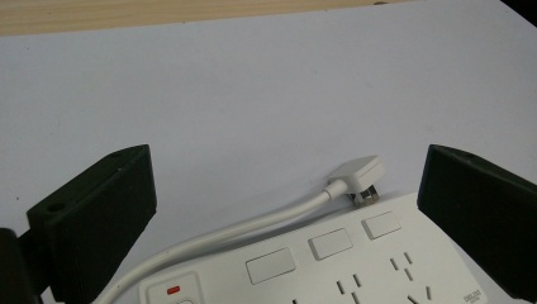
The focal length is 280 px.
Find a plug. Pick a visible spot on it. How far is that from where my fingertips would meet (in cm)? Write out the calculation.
Where the fingertips would meet: at (293, 157), depth ≈ 11.2 cm
Plug: at (360, 171), depth ≈ 20.7 cm
Forward = object depth − fingertip depth = 20.7 − 11.2 = 9.5 cm
Right of the fingertips ≈ 5.9 cm
Down from the fingertips ≈ 1.3 cm
Total distance = √(forward² + right² + down²) = √(9.5² + 5.9² + 1.3²) = 11.3 cm
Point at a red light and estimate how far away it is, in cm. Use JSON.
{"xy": [174, 289], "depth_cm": 15.3}
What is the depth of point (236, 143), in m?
0.243
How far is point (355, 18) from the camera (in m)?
0.385
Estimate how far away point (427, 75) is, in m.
0.344
